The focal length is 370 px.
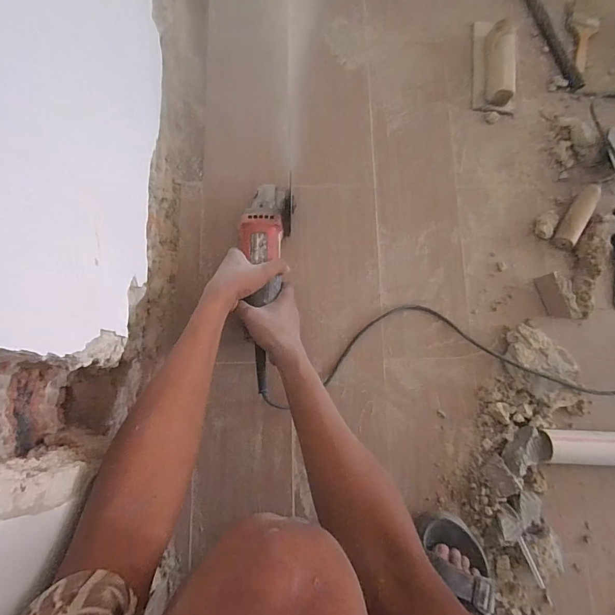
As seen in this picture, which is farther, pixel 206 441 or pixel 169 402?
pixel 206 441

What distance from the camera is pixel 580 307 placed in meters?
0.598

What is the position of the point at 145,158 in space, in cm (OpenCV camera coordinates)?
(-19.7, -18.1, 44.4)

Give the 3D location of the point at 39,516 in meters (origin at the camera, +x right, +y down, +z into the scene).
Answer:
(-0.179, 0.139, 0.244)

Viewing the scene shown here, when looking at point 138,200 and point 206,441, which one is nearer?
point 138,200

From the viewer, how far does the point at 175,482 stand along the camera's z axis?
311 mm

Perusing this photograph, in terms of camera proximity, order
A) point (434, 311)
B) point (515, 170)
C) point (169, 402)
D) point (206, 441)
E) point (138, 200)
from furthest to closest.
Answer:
point (515, 170) → point (434, 311) → point (206, 441) → point (138, 200) → point (169, 402)

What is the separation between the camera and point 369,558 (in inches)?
13.07

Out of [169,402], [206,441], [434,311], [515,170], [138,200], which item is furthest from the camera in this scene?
[515,170]

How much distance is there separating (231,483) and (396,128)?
0.653 meters

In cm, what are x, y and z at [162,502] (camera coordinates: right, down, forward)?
(-11.8, 15.8, 29.5)

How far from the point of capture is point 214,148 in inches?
24.95

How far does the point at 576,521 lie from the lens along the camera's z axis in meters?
0.562

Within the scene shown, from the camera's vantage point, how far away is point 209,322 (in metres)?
0.411

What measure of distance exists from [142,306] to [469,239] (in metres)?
0.537

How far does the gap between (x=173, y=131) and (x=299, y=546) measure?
2.131ft

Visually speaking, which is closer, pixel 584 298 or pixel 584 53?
pixel 584 298

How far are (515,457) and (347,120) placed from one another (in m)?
0.616

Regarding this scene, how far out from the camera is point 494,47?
67.0 cm

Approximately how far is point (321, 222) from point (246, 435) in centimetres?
36.4

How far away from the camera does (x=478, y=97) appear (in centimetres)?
67.5

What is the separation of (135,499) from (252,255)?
1.108 feet

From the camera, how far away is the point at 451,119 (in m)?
0.669
